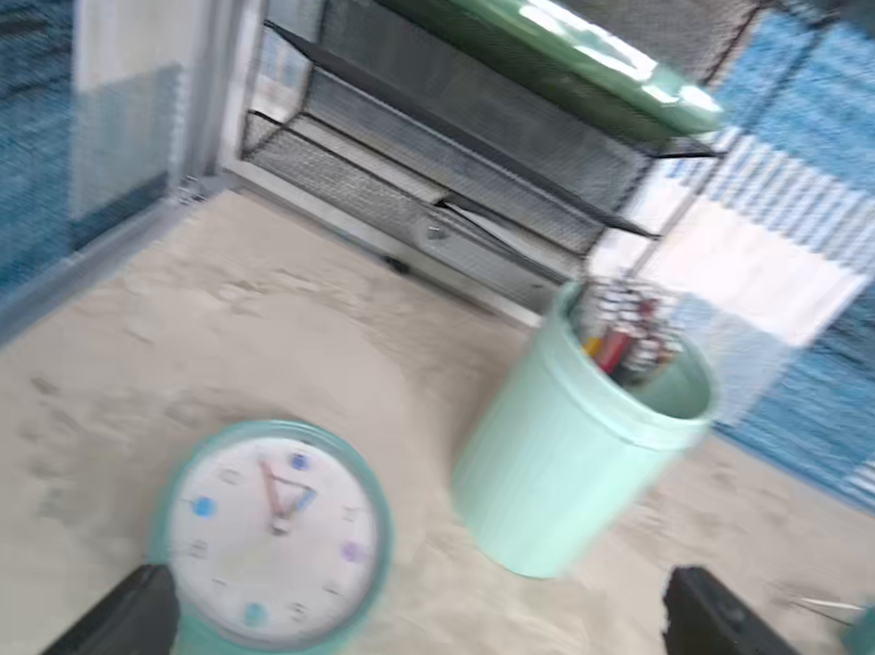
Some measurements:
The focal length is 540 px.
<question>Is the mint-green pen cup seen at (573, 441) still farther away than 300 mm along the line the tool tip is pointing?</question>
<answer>no</answer>
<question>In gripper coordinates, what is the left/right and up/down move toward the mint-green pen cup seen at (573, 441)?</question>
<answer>right: 79 mm, down: 116 mm</answer>
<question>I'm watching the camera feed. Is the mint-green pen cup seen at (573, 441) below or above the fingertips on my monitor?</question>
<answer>above</answer>
